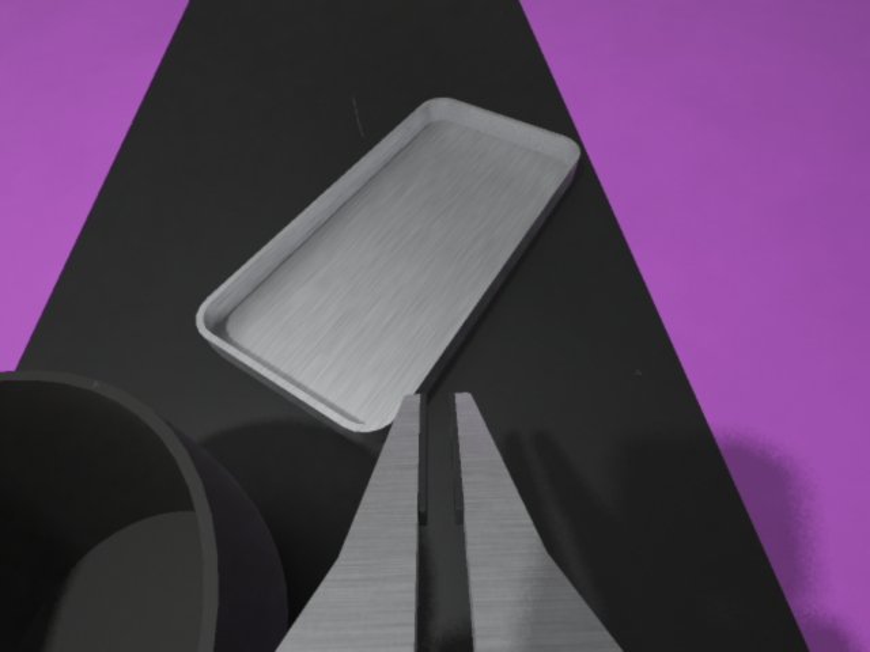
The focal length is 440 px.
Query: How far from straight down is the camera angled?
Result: 33°.
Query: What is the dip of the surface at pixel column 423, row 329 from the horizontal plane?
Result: 0°.
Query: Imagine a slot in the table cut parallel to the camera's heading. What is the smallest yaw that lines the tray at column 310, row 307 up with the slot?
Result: 33°.
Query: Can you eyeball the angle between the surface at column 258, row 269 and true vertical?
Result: 1°.
